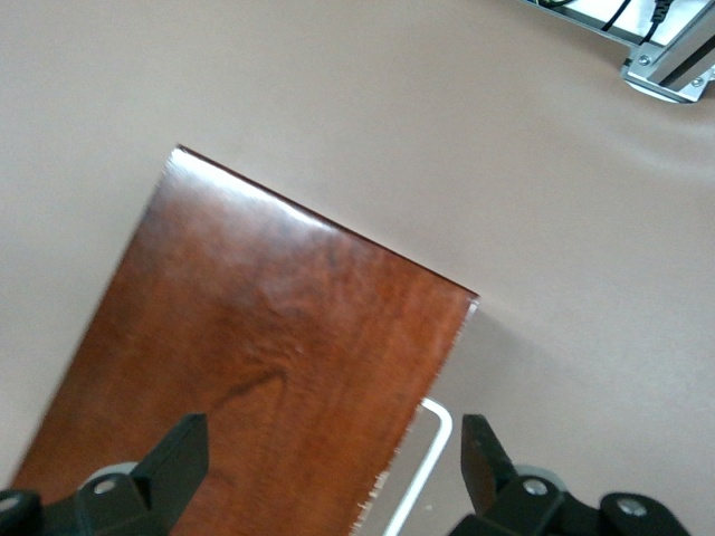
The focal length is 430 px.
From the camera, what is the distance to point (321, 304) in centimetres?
31.4

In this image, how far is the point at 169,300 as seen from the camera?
332 millimetres

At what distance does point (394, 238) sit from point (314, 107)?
0.196m

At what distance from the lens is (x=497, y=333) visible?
498 millimetres

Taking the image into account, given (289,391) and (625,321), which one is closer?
(289,391)

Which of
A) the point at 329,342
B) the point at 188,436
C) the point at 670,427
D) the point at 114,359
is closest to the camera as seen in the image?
the point at 188,436

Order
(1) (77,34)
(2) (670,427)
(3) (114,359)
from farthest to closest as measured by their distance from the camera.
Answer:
1. (1) (77,34)
2. (2) (670,427)
3. (3) (114,359)

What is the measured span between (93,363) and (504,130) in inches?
18.96

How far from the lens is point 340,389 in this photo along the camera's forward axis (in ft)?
1.015

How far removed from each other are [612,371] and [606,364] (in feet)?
0.033

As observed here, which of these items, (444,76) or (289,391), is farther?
(444,76)

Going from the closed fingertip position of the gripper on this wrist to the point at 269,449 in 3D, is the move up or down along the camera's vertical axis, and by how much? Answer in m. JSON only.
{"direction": "down", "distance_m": 0.067}

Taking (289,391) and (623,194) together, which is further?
(623,194)

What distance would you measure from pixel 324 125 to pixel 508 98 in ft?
0.736

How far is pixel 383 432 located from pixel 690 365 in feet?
1.248

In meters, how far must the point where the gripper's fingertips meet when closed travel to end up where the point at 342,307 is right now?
0.152

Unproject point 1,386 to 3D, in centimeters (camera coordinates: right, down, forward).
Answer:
(-49.6, 15.7, 59.3)

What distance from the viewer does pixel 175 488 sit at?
12.8cm

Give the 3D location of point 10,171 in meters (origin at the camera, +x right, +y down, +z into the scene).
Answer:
(-0.495, -0.143, 0.606)

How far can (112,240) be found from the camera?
578mm

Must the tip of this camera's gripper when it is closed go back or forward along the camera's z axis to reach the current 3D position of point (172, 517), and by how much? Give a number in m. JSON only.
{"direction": "back", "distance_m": 0.038}

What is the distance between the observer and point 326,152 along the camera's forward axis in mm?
539

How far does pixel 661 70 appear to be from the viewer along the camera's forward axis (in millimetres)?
461

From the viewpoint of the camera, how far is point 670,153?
48.2 centimetres

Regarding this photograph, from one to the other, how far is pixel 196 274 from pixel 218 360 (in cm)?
6.7

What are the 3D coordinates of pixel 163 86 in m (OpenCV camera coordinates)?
(-0.265, -0.251, 0.578)

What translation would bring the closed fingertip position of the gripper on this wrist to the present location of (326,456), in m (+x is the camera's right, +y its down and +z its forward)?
(-0.014, 0.069, 0.144)
